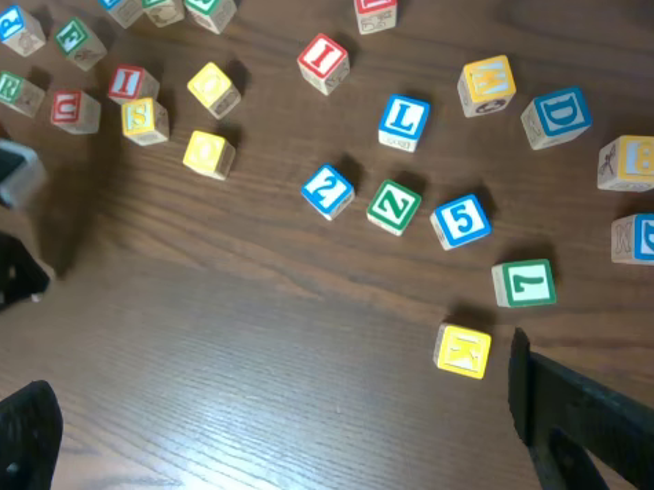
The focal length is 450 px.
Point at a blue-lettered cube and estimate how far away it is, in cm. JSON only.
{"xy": [327, 192], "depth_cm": 33.8}
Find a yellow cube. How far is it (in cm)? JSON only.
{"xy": [461, 347], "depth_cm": 30.4}
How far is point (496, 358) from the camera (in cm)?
32.6
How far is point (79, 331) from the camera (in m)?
0.410
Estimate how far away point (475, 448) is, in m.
0.322
